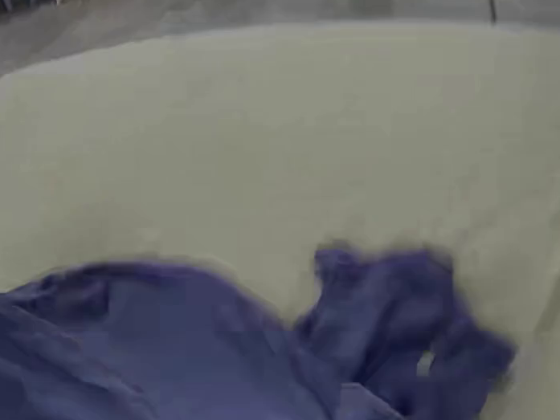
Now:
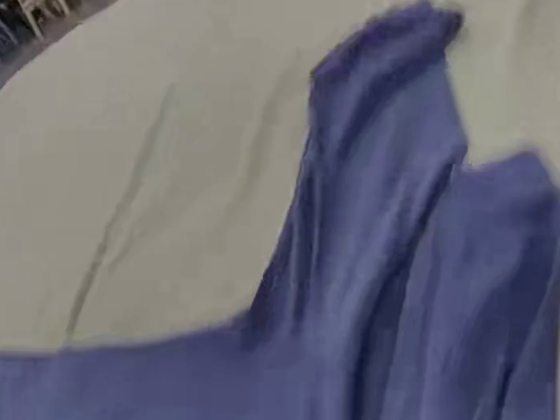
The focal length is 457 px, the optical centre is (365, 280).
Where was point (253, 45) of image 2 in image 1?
[248, 241]
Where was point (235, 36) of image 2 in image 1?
[232, 211]
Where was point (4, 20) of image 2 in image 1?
out of view
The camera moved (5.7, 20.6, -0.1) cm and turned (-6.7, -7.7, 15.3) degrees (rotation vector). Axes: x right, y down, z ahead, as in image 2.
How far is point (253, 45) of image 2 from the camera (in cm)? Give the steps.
Match in image 1: (248, 241)
Lens distortion: too large to triangulate
Depth ≈ 48.5 cm
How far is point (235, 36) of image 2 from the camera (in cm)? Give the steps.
Match in image 1: (232, 211)
Lens distortion: too large to triangulate
Depth ≈ 51.6 cm
